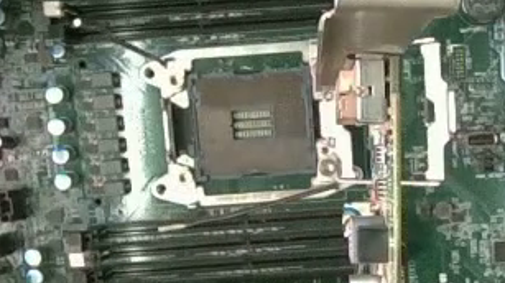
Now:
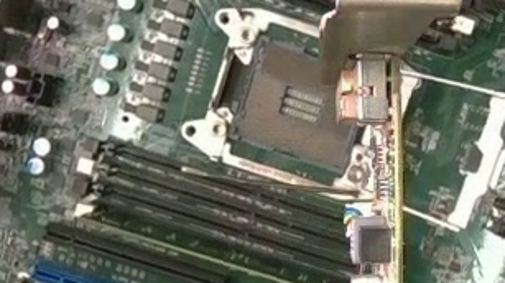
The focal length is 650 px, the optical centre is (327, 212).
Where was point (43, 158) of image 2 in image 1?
[39, 267]
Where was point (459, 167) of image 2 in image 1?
[423, 121]
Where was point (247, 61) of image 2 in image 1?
[186, 104]
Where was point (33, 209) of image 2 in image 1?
out of view
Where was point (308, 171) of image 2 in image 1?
[284, 183]
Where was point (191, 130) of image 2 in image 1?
[161, 188]
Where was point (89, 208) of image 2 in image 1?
out of view
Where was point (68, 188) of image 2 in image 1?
out of view
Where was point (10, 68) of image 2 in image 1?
out of view
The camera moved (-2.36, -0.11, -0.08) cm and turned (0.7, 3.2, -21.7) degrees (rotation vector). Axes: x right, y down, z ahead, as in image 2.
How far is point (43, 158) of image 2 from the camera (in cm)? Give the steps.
In image 1: (39, 267)
Lens distortion: small
With the camera's turn undone = (39, 267) rotated by (-0.7, -3.2, 21.7) degrees = (-6, 156)
Disparity in x = -6 - 43 = -49 px
Pixels from centre = -6 - 327 = -333 px
Depth = (focal length * move right - pixels from centre * move ahead) / disparity = (650 * (-2.36) - (-333) * (-0.08)) / (-49) = (-1534 - 26.64) / (-49) = -1560.64 / (-49) = 31.8 cm
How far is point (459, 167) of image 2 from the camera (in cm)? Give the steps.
In image 1: (423, 121)
Lens distortion: small
With the camera's turn undone = (423, 121) rotated by (-0.7, -3.2, 21.7) degrees = (412, 164)
Disparity in x = 412 - 459 = -47 px
Pixels from centre = 412 - 327 = 85 px
Depth = (focal length * move right - pixels from centre * move ahead) / disparity = (650 * (-2.36) - 85 * (-0.08)) / (-47) = (-1534 - (-6.8)) / (-47) = -1527.2 / (-47) = 32.5 cm
